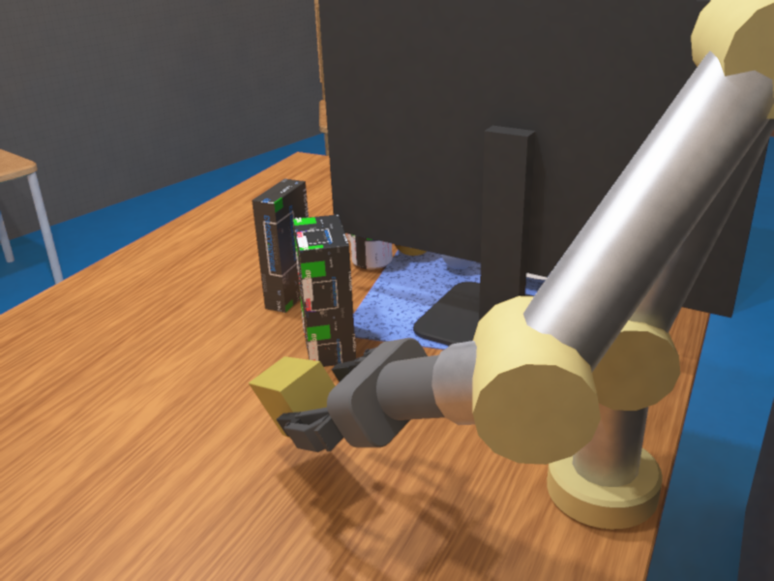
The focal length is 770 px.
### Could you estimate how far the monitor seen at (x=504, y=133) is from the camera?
0.907 m or so.

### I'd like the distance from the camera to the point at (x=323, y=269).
0.923 m or so.

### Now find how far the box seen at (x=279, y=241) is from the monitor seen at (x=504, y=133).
Close to 0.349 m.

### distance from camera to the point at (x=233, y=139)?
Its depth is about 3.854 m.

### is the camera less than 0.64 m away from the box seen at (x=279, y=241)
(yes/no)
no

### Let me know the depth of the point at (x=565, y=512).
It's roughly 0.742 m from the lens.

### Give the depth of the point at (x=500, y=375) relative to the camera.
0.491 m or so.

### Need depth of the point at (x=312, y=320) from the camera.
Approximately 0.952 m.

